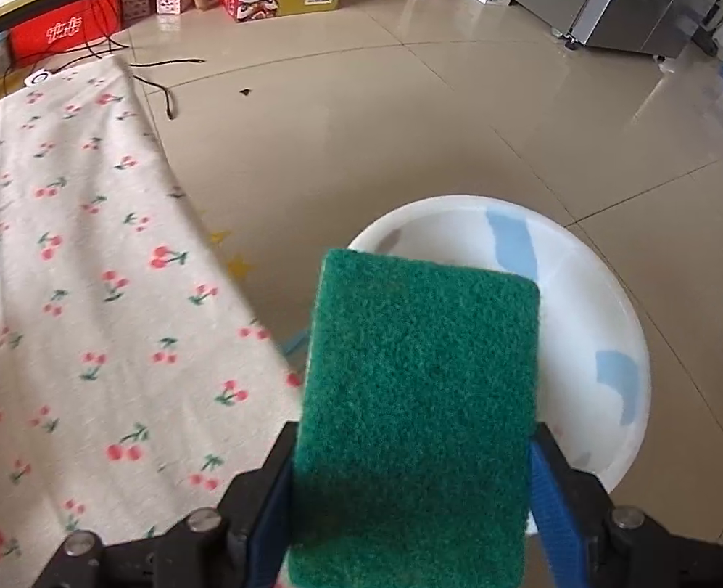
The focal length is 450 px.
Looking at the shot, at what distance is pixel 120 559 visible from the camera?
6.6cm

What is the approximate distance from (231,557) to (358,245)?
0.577 feet

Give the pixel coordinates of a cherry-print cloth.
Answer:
[70, 271]

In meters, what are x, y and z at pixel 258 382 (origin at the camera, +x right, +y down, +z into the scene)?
(-0.042, 0.035, 0.175)

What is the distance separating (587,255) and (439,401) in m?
0.20

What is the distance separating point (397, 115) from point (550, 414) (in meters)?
0.65

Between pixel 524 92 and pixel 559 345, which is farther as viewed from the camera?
pixel 524 92

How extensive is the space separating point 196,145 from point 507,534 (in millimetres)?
714

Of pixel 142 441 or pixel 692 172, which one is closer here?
pixel 142 441

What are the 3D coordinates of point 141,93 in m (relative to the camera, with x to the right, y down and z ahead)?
(-0.428, -0.384, 0.719)

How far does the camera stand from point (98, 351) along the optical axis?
0.17 m

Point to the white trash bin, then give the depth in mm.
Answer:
(621, 329), 233 mm

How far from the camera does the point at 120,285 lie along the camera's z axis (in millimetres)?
183

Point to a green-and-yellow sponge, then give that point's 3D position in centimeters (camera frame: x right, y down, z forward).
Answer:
(418, 431), at (1.3, 3.1, 9.8)

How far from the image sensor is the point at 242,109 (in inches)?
28.53

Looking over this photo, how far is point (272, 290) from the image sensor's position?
556 millimetres

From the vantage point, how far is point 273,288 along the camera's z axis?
0.56 meters

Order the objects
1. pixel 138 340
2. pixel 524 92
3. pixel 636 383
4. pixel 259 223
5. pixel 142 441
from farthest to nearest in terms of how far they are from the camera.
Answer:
pixel 524 92, pixel 259 223, pixel 636 383, pixel 138 340, pixel 142 441

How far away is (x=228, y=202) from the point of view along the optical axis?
0.62 meters

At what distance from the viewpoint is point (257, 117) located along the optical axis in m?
0.72
